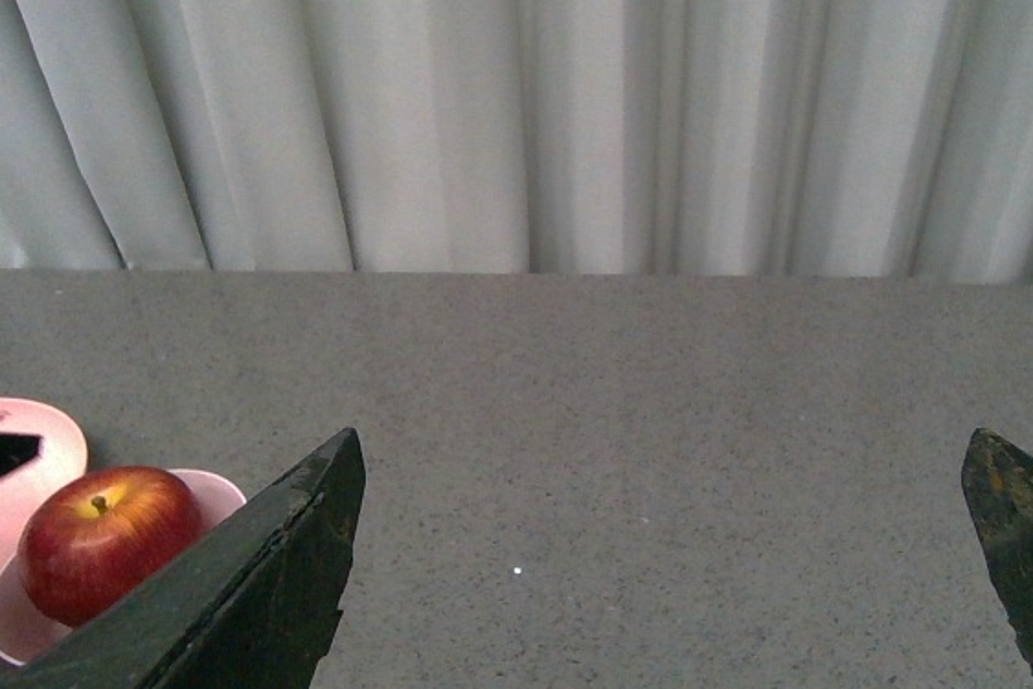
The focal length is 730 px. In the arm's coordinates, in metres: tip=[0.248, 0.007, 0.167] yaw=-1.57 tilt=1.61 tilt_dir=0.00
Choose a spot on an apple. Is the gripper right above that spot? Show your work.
Apple: at (105, 539)
Spot straight below the gripper: below the picture
Offset right in the picture ≈ -0.244 m
Offset up in the picture ≈ 0.170 m
Picture right, in the arm's axes = (cos(yaw), sin(yaw)) = (cos(-1.57), sin(-1.57)) = (0.001, -1.000)
Picture up, in the arm's axes = (-sin(yaw), cos(yaw)) = (1.000, 0.001)
Move = offset right × picture right + offset up × picture up = -0.244 × (0.001, -1.000) + 0.170 × (1.000, 0.001) = (0.170, 0.244) m
Target = tip + move = (0.248, 0.007) + (0.170, 0.244) = (0.418, 0.251) m
Distance to move = √(0.170² + 0.244²) = 0.297 m
Lined up (within 0.02 m)? 0.297 ≥ 0.02, so no
